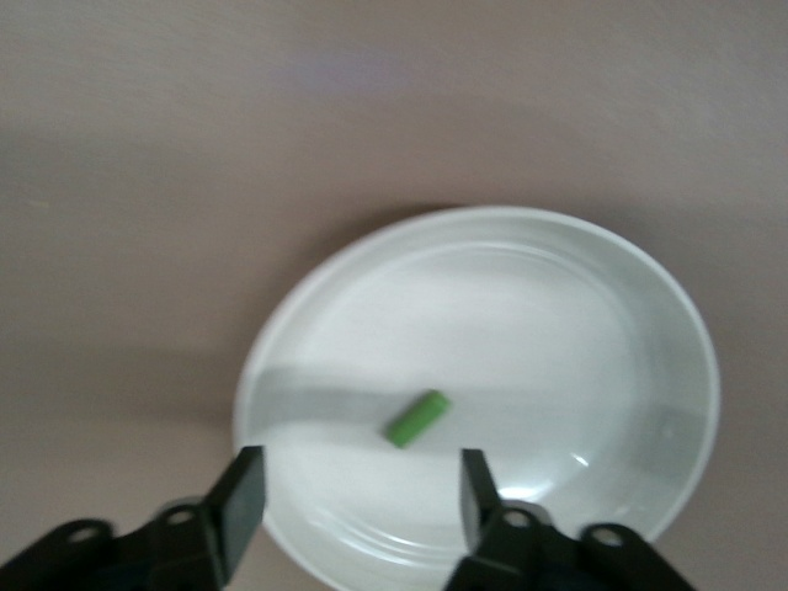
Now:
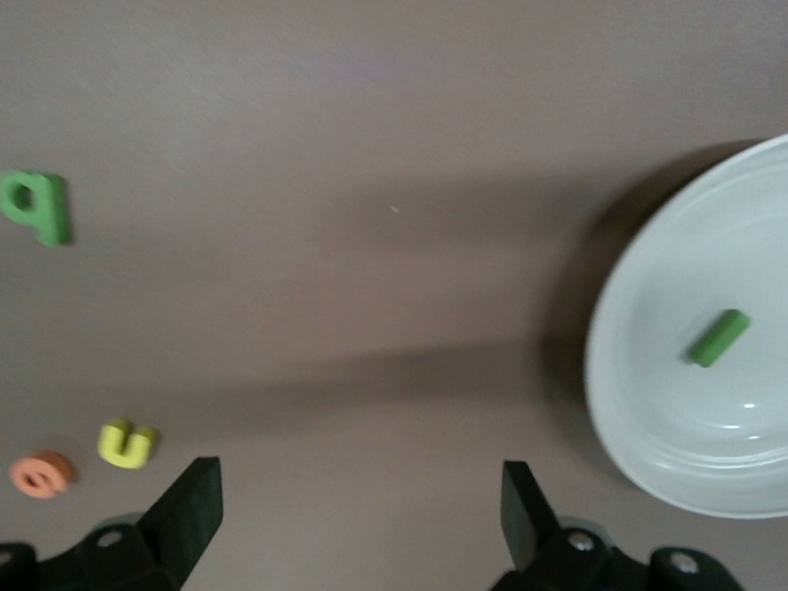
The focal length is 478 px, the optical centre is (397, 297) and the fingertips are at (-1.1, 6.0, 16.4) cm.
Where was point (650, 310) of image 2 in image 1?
[347, 375]
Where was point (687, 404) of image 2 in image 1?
[379, 484]
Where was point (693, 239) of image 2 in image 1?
[391, 304]
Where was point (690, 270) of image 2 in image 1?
[387, 338]
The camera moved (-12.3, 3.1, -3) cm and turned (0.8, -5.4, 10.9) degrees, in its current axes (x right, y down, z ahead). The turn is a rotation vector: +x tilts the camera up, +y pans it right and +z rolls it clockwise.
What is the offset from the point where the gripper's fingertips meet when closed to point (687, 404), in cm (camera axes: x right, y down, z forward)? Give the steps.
Match in image 1: (379, 484)
Lens distortion: small
Without the rotation = (379, 484) rotated by (-0.8, 5.4, -10.9) degrees = (461, 488)
Shift in x = 461 - 687 = -226 px
Pixels from centre = 461 - 397 = 64 px
Depth = (focal length * move right - pixels from centre * move ahead) / shift = (478 * (-12.3) - 64 * (-3)) / (-226) = (-5879.4 - (-192)) / (-226) = -5687.4 / (-226) = 25.2 cm
Right of the camera ~ 15.5 cm
Down from the camera ~ 5.7 cm
From the fingertips = (right, down, depth) - fingertips = (15.5, 5.7, 25.2) - (-1.1, 6.0, 16.4) = (16.6, -0.3, 8.8) cm
Between the fingers? no
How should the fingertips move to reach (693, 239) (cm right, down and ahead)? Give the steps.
Match in image 1: (391, 304)
Lens distortion: small
Without the rotation = (391, 304) rotated by (-0.8, 5.4, -10.9) degrees = (438, 307)
Shift in x = 438 - 693 = -255 px
Pixels from centre = 438 - 397 = 41 px
Depth = (focal length * move right - pixels from centre * move ahead) / shift = (478 * (-12.3) - 41 * (-3)) / (-255) = (-5879.4 - (-123)) / (-255) = -5756.4 / (-255) = 22.6 cm
Right of the camera ~ 14.2 cm
Down from the camera ~ -2.8 cm
From the fingertips = (right, down, depth) - fingertips = (14.2, -2.8, 22.6) - (-1.1, 6.0, 16.4) = (15.3, -8.8, 6.2) cm
Between the fingers? no
